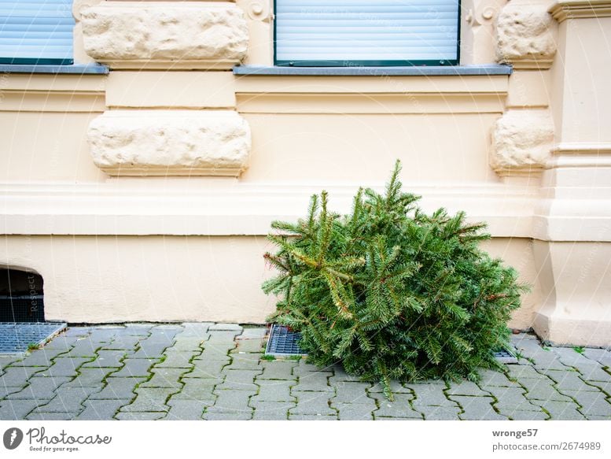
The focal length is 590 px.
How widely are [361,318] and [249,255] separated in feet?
4.26

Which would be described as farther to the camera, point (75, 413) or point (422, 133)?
point (422, 133)

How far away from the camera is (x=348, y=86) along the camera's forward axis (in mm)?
4225

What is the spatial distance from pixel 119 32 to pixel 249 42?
901 millimetres

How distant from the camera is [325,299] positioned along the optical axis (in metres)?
3.29

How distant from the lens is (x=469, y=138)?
4.30 meters

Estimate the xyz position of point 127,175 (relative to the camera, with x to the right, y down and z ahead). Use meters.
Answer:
(-1.29, -0.39, 4.25)

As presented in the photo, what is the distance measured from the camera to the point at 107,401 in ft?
9.80

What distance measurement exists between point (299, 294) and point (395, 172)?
2.94 feet

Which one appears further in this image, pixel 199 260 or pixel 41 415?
pixel 199 260

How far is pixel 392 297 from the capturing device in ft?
10.00

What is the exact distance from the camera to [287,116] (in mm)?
4308

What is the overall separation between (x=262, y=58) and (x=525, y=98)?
1910 mm

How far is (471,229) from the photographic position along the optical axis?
3.45 metres

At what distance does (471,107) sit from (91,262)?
296 centimetres

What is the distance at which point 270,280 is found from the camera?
361 cm

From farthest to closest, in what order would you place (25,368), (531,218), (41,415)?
(531,218) > (25,368) > (41,415)

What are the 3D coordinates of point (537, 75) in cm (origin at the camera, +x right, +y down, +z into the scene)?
(164, -109, 417)

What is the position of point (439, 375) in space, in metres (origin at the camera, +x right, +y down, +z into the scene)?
(0.76, 0.83, 3.34)

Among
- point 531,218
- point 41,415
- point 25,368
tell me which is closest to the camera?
point 41,415

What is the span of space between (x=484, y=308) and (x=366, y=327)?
718 mm

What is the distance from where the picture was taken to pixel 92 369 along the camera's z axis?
3407mm
